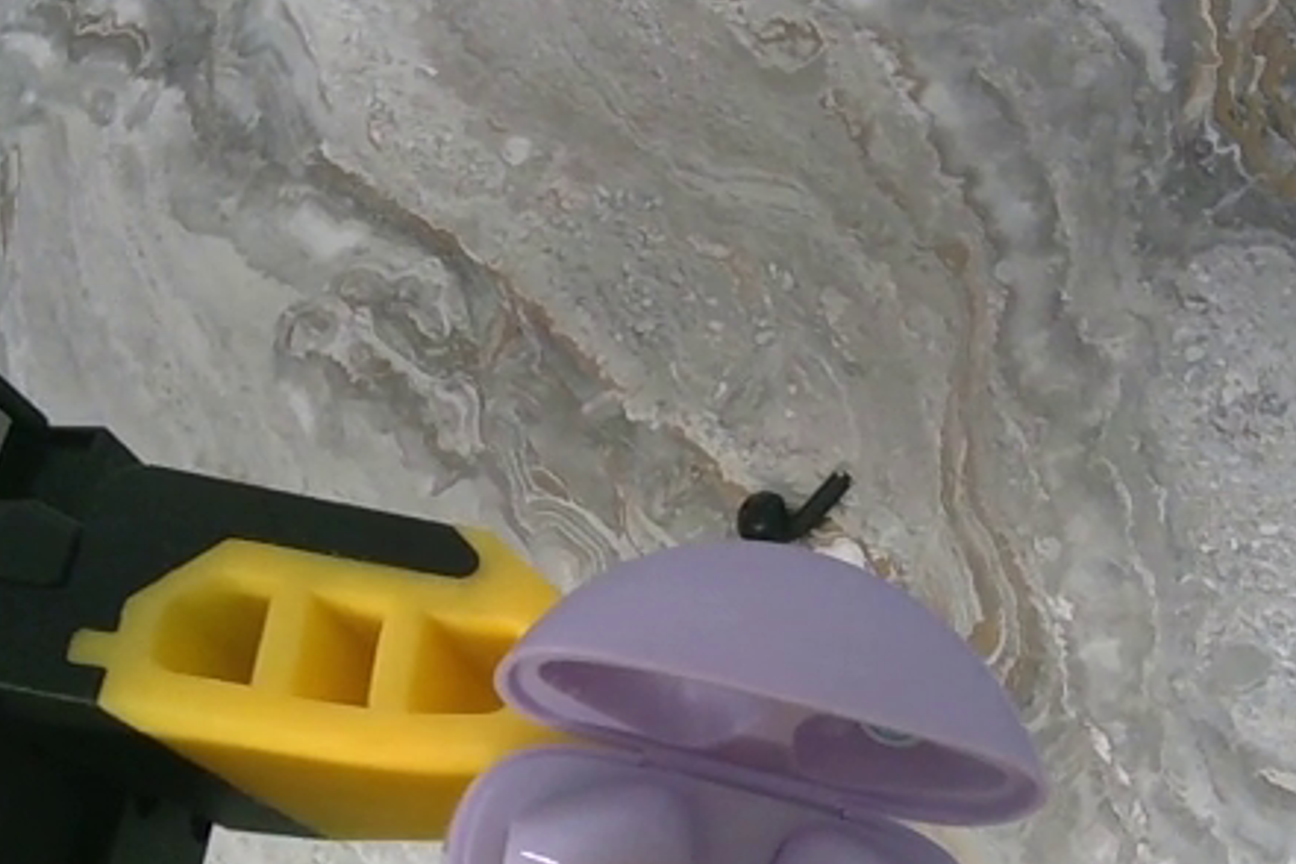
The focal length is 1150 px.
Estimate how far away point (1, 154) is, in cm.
50.9
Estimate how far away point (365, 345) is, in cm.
39.5
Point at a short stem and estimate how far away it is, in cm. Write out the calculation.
Pixel: (806, 512)
Edge pixels: (739, 528), (841, 499)
Apparent size = √((841 − 739)² + (528 − 499)²) = 106 px
Physical size ≈ 2.8 cm
Depth = focal length × physical size ÷ apparent size = 1150 × 2.8 ÷ 106 = 30.4 cm
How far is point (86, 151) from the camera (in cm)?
48.2
